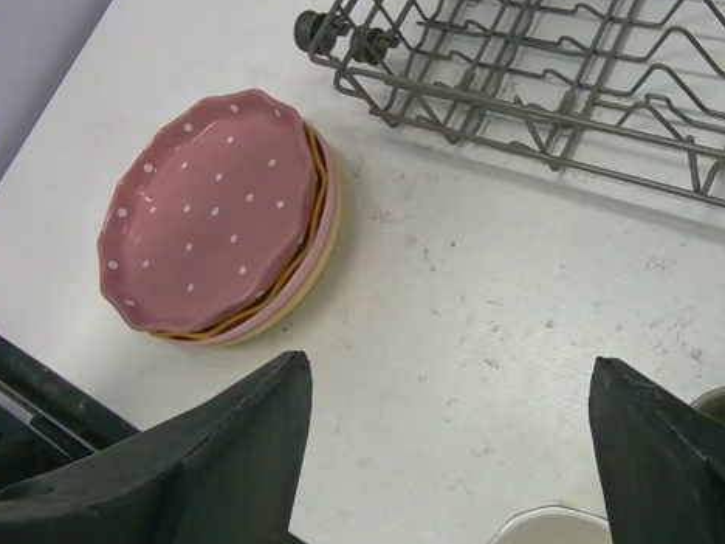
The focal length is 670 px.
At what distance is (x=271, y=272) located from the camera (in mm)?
464

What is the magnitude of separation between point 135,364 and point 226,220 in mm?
156

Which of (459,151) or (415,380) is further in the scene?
(459,151)

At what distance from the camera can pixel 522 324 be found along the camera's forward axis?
0.426 meters

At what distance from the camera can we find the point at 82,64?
777 mm

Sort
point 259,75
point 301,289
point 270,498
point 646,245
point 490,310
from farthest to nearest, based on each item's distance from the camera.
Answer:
1. point 259,75
2. point 301,289
3. point 490,310
4. point 646,245
5. point 270,498

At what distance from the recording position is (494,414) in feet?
1.357

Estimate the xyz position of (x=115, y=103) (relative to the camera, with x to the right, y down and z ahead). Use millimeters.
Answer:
(-246, -171, 724)

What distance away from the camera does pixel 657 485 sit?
0.093 meters

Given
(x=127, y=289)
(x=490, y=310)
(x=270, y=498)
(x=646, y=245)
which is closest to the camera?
(x=270, y=498)

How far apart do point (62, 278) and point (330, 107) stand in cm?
29.9

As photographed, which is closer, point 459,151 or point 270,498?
point 270,498

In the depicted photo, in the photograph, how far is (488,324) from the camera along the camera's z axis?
1.436ft

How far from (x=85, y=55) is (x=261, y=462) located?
0.770 meters

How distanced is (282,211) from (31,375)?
0.308 metres

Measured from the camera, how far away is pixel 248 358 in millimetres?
523

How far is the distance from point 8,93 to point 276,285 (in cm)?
47.4

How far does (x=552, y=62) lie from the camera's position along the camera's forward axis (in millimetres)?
482

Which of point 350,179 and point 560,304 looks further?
point 350,179

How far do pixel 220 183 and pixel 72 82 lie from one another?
34.2cm

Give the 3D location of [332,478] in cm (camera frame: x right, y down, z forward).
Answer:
(-1.9, 13.8, 45.5)

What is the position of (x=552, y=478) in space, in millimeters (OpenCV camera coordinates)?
(112, 122, 383)

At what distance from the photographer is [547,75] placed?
480 millimetres
